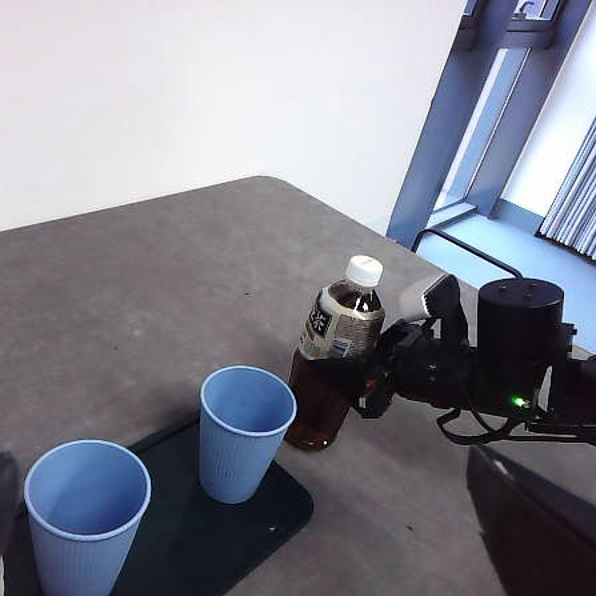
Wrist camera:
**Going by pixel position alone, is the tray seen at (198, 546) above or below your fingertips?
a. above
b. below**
b.

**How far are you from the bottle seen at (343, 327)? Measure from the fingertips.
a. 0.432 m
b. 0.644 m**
a.

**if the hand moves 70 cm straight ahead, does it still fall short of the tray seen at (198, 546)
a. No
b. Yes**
a.

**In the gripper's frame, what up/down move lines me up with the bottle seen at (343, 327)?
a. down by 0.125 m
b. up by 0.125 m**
a.

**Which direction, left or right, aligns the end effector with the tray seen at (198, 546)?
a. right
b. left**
b.

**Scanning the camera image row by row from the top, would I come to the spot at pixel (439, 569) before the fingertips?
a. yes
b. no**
b.

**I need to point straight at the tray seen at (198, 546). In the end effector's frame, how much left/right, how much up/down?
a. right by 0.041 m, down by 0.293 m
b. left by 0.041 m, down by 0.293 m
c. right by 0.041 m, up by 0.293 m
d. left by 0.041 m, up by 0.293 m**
b.

